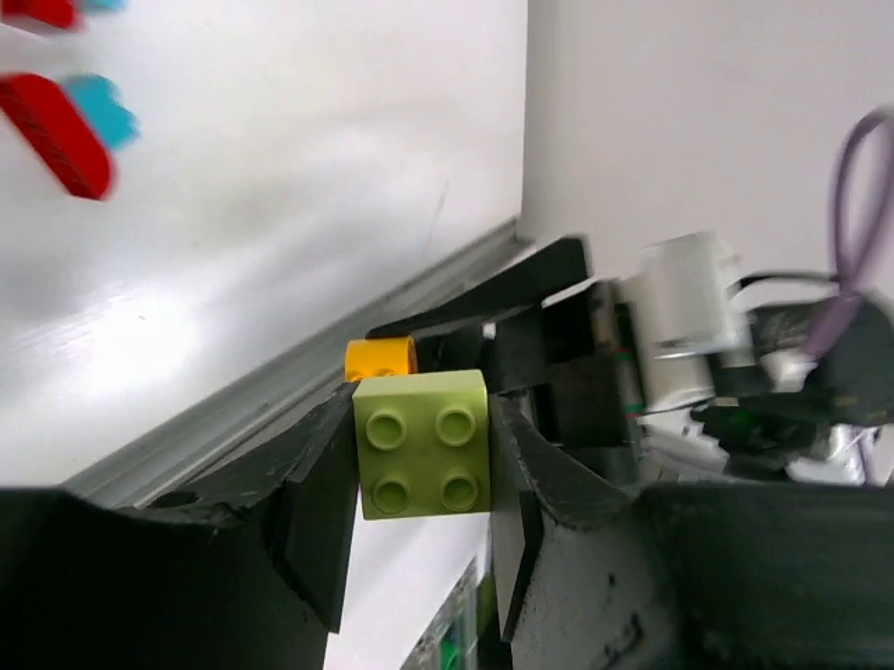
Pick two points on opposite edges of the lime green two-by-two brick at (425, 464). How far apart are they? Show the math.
Physical span: about 3.5 cm
Edge pixels: (418, 375), (430, 515)
Span in the image = sqrt((430 - 418)^2 + (515 - 375)^2) = 141 px
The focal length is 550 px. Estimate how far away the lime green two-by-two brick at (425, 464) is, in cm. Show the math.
Distance from the camera = focal length * physical span / span in the image = 550 * 3.5 / 141 = 13.7 cm
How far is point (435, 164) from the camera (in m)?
0.593
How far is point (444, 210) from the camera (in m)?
0.632
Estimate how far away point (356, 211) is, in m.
0.499
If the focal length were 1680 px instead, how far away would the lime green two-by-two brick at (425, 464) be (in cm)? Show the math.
Distance from the camera = focal length * physical span / span in the image = 1680 * 3.5 / 141 = 41.7 cm
